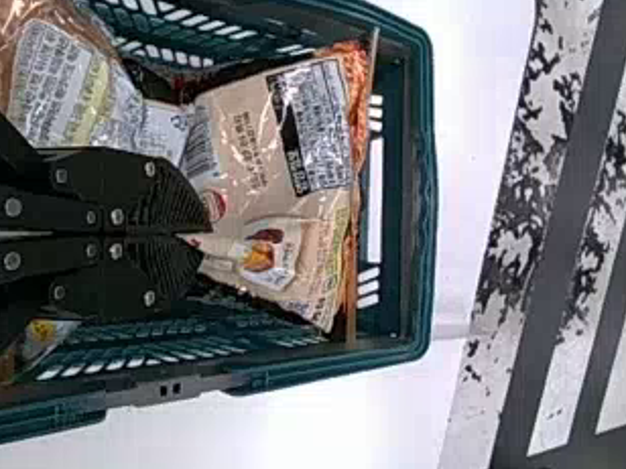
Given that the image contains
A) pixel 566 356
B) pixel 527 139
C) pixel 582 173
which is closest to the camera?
pixel 527 139

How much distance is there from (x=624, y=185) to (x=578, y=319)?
759mm

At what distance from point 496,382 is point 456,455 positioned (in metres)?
0.37

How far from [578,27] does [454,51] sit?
1.74m

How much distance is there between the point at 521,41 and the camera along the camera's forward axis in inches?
21.20

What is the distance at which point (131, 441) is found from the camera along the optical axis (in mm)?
389

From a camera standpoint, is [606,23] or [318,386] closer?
[318,386]

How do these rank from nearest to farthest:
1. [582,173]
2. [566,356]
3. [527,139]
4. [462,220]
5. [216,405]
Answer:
1. [216,405]
2. [462,220]
3. [527,139]
4. [582,173]
5. [566,356]

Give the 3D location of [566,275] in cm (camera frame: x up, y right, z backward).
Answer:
(-20.1, 125.1, -209.0)

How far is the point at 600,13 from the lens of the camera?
6.018 feet

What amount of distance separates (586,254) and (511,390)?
2.601 feet

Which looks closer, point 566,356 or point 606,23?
point 606,23

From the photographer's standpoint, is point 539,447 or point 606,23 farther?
point 539,447

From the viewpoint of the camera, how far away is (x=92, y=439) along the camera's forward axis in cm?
37.3

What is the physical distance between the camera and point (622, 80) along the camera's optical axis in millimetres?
2028

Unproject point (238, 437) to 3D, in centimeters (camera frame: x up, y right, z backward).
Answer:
(-20.2, -7.3, -44.1)

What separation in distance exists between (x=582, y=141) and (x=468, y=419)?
1372 millimetres

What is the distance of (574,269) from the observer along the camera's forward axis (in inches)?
83.31

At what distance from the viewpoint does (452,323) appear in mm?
561

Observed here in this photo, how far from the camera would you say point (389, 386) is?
530 millimetres

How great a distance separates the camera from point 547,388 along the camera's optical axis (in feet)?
7.23

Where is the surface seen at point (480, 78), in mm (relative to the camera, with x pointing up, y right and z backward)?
(190, 203, -518)

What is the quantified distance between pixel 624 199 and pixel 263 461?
2.53 m
